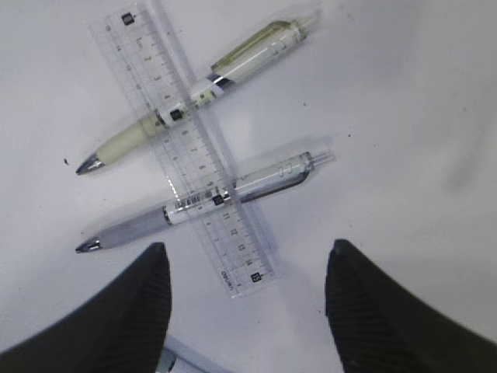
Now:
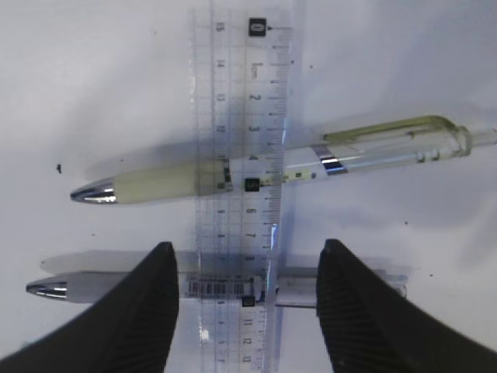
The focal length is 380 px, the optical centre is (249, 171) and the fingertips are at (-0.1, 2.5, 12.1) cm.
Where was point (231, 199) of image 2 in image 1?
[168, 130]
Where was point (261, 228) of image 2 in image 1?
[198, 142]
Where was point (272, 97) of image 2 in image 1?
[157, 54]
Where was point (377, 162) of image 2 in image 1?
[249, 67]
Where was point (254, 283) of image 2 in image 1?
[215, 185]
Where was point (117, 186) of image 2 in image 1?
[99, 153]
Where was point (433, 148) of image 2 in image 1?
[280, 42]
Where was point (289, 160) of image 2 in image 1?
[194, 90]
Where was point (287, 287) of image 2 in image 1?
[242, 181]
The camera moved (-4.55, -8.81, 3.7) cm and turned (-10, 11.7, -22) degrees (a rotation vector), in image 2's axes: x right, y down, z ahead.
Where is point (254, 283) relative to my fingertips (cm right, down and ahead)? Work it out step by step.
Same point in image 1: (215, 185)
Lens distortion: small
With the camera's turn undone = (215, 185) rotated by (10, -11.7, 22) degrees = (145, 89)
Shift in y = 89 − 283 = -194 px
Pixels from centre = 89 − 171 = -82 px
Depth = (focal length × move down − pixels from centre × move ahead) / shift = (380 × (-8.81) − (-82) × 3.7) / (-194) = (-3347.8 − (-303.4)) / (-194) = -3044.4 / (-194) = 15.7 cm
Right of the camera = (x − centre x) × depth / focal length = (254 − 249) × 15.7 / 380 = 0.2 cm
Down from the camera = (y − centre y) × depth / focal length = (283 − 171) × 15.7 / 380 = 4.6 cm
Offset = (right, down, depth) − fingertips = (0.2, 4.6, 15.7) − (-0.1, 2.5, 12.1) = (0.3, 2.1, 3.6) cm
Between the fingers? no
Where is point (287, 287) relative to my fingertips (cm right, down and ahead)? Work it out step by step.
Same point in image 1: (242, 181)
Lens distortion: small
With the camera's turn undone = (242, 181) rotated by (10, -11.7, 22) degrees = (174, 96)
Shift in y = 96 − 287 = -191 px
Pixels from centre = 96 − 171 = -75 px
Depth = (focal length × move down − pixels from centre × move ahead) / shift = (380 × (-8.81) − (-75) × 3.7) / (-191) = (-3347.8 − (-277.5)) / (-191) = -3070.3 / (-191) = 16.1 cm
Right of the camera = (x − centre x) × depth / focal length = (287 − 249) × 16.1 / 380 = 1.6 cm
Down from the camera = (y − centre y) × depth / focal length = (287 − 171) × 16.1 / 380 = 4.9 cm
Offset = (right, down, depth) − fingertips = (1.6, 4.9, 16.1) − (-0.1, 2.5, 12.1) = (1.7, 2.4, 4.0) cm
Between the fingers? no
